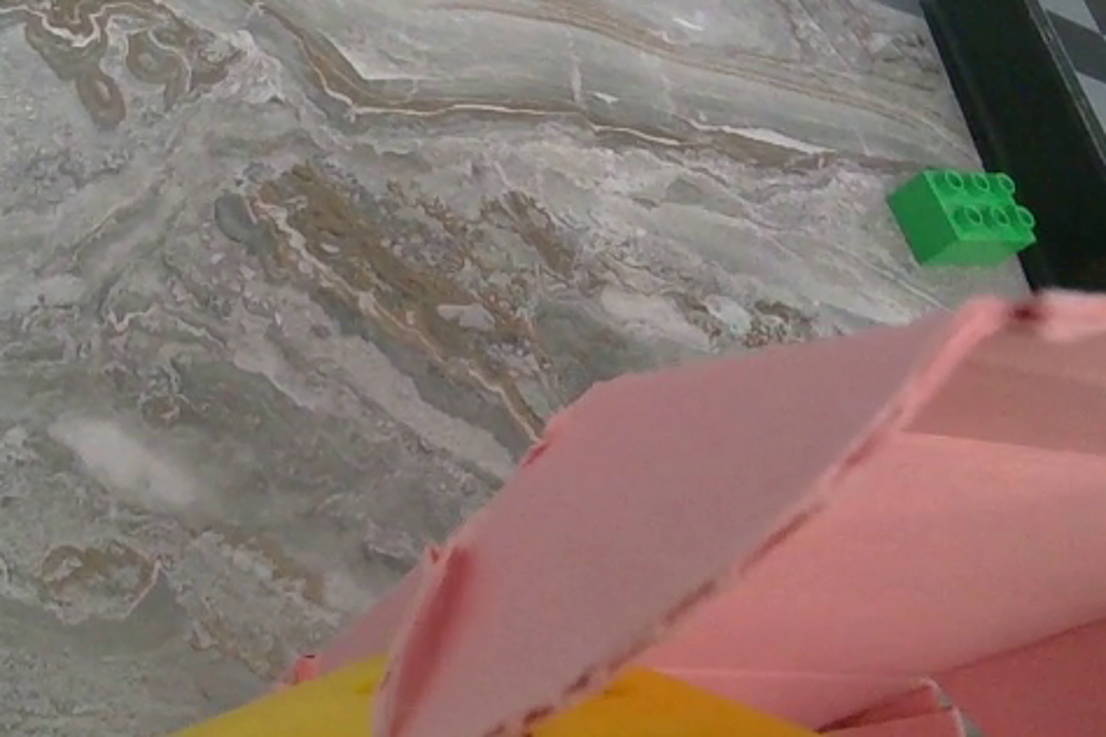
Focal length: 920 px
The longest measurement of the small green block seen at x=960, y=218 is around 5.5 centimetres.
